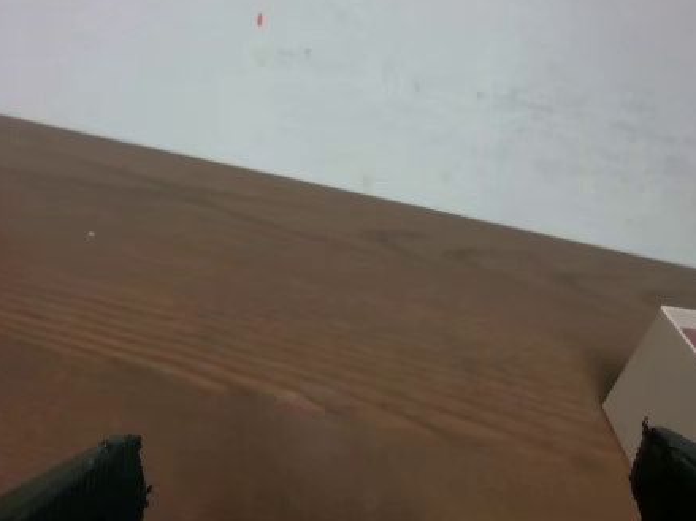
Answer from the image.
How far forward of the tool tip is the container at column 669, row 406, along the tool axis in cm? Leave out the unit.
16.1

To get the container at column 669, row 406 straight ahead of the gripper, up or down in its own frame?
down

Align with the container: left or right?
right

